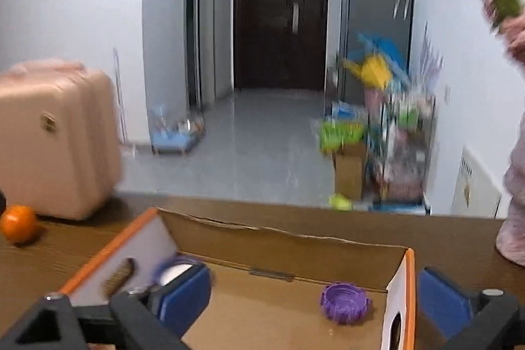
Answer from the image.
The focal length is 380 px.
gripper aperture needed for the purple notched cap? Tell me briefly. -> Somewhere near 5.9 cm.
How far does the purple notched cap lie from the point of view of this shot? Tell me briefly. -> About 40.3 cm.
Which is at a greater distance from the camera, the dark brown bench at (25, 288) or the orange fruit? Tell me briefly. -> Probably the orange fruit.
